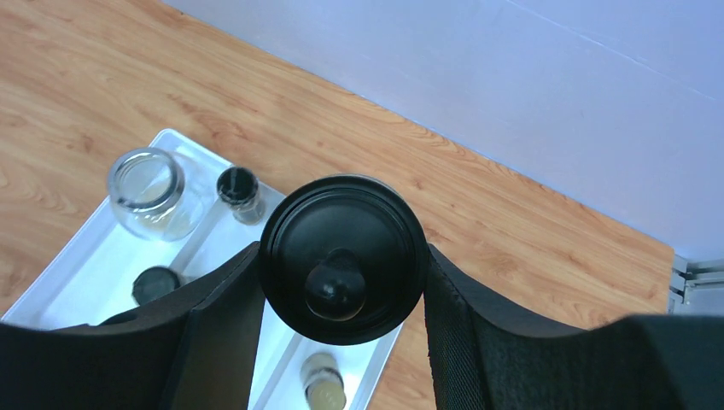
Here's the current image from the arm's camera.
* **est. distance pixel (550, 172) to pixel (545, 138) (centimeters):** 8
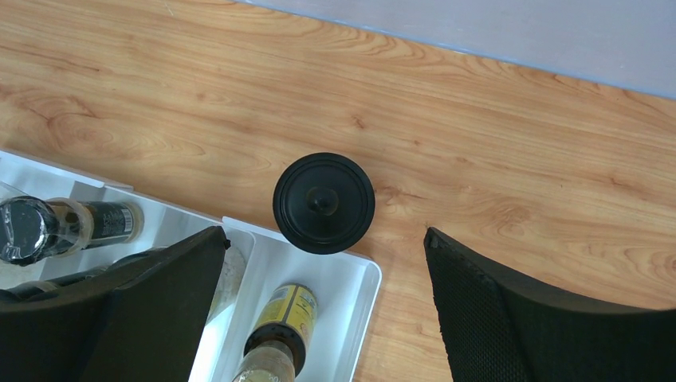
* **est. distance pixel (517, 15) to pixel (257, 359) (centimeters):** 29
